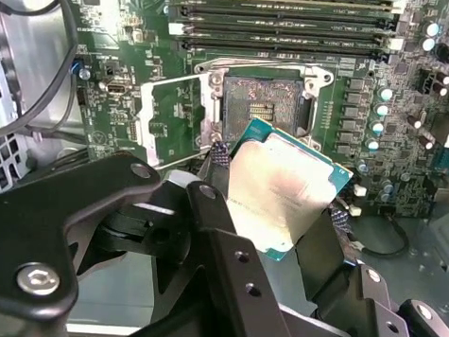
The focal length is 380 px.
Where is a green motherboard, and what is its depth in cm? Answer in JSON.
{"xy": [182, 68], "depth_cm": 27.7}
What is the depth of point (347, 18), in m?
0.252
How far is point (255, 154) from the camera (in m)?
0.137
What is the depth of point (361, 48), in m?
0.264
